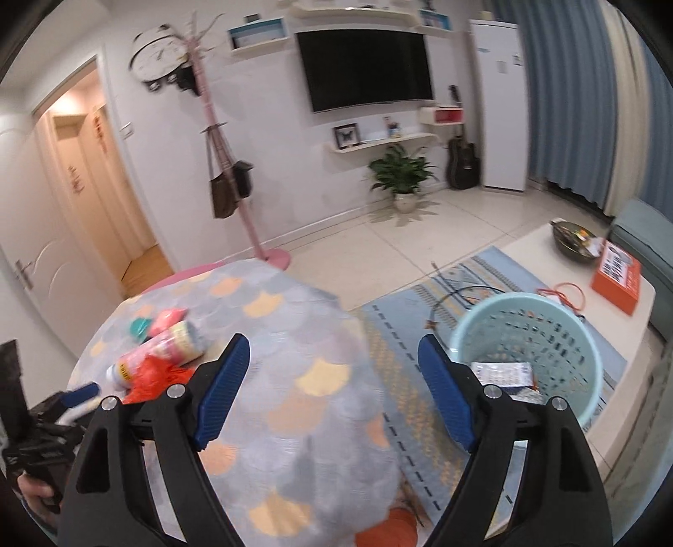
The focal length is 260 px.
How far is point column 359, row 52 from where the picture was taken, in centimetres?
133.3 cm.
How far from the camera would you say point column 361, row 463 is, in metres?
0.180 m.
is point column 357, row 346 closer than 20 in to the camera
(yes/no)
Yes.
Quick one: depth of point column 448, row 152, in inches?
82.9 in.
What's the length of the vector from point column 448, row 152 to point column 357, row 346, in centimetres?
243.4 cm.
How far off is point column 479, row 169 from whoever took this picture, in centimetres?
217.7 cm.
